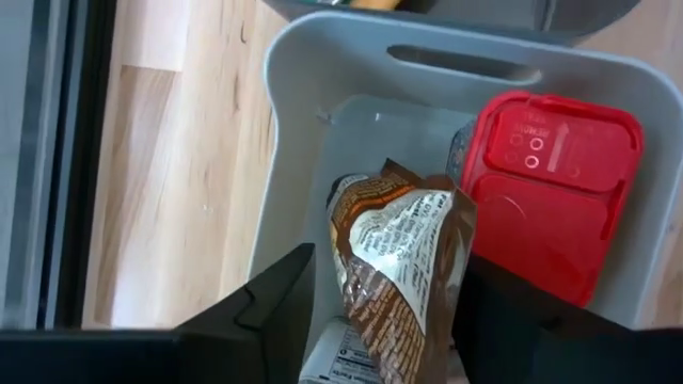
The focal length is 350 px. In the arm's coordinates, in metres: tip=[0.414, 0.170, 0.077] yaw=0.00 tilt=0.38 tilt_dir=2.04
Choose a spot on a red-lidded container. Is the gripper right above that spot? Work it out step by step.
Red-lidded container: at (550, 192)
Spot straight below the gripper: (376, 255)
Gap right in the image ~ 0.052 m
Gap up in the image ~ 0.020 m
Image right, in the arm's axes = (cos(yaw), sin(yaw)) = (cos(0.00), sin(0.00)) = (1.000, 0.000)
Image up, in the arm's axes = (-sin(yaw), cos(yaw)) = (0.000, 1.000)
Move = gap right * image right + gap up * image up = 0.052 * (1.000, 0.000) + 0.020 * (0.000, 1.000) = (0.052, 0.020) m
Target = tip + move = (0.414, 0.170) + (0.052, 0.020) = (0.466, 0.190) m
Distance to move = sqrt(0.052**2 + 0.020**2) = 0.056 m
Lined up (within 0.02 m)? 0.056 >= 0.02, so no
